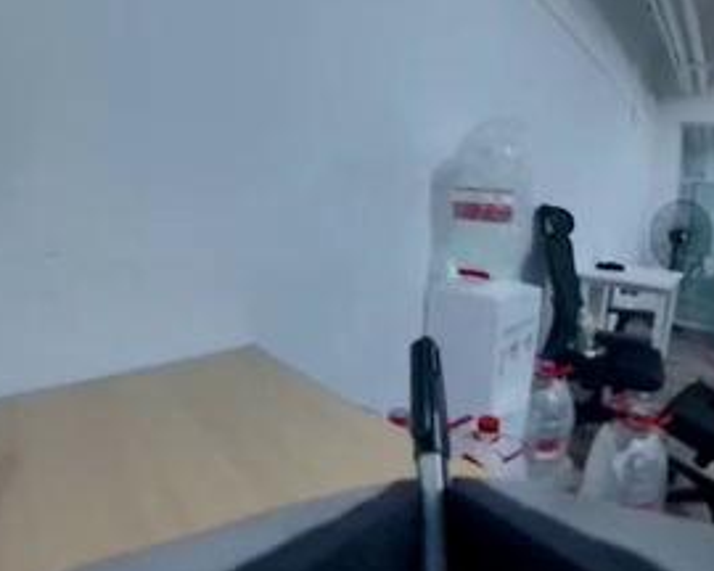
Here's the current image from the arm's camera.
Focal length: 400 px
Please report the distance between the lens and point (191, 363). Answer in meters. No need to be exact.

0.81 meters

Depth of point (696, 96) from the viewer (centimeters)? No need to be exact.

332 centimeters

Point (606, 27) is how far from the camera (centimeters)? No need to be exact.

228 centimeters

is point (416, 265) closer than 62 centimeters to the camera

no

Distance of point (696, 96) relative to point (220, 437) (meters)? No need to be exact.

5.42 meters

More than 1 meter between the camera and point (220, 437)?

no

